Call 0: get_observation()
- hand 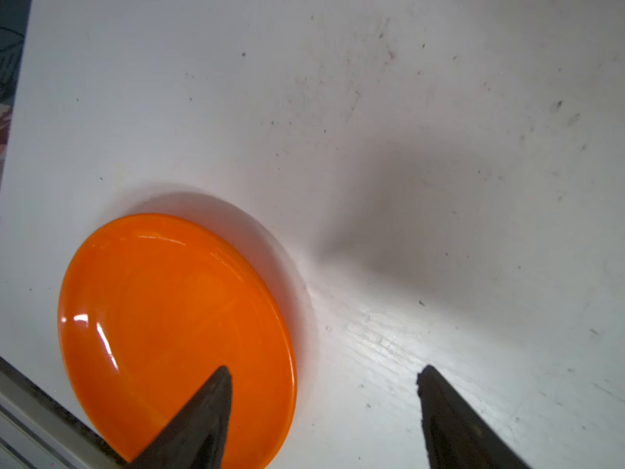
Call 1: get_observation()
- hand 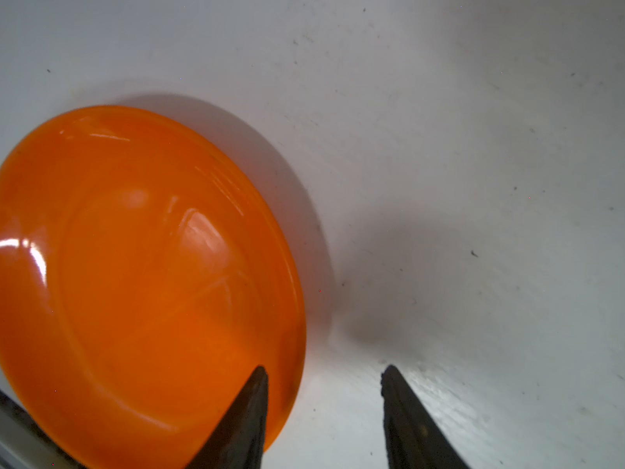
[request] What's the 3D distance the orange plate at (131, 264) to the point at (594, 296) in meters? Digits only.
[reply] 0.177
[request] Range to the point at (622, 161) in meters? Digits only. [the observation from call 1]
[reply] 0.079
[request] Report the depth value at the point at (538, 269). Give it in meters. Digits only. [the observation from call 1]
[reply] 0.090
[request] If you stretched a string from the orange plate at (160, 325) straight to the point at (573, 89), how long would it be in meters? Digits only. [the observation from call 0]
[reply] 0.228
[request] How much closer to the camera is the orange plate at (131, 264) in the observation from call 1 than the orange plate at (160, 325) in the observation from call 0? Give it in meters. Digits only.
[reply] 0.047
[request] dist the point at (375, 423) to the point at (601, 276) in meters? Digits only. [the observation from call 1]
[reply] 0.099
